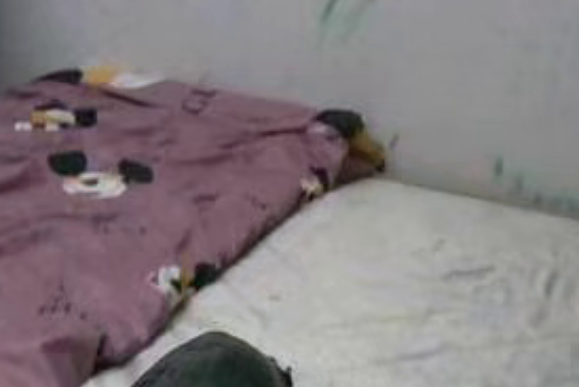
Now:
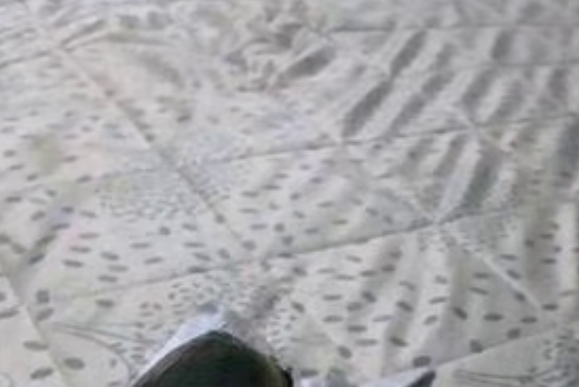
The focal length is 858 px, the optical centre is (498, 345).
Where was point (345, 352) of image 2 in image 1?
out of view
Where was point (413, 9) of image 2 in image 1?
out of view
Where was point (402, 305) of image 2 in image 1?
out of view
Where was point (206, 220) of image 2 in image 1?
out of view
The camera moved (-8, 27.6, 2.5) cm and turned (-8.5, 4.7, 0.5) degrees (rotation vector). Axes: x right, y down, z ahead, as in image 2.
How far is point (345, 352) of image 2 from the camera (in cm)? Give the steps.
Same point in image 1: out of view, so can't triangulate
Estimated depth ≈ 35.4 cm
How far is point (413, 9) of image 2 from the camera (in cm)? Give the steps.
Same point in image 1: out of view, so can't triangulate
Estimated depth ≈ 75.9 cm
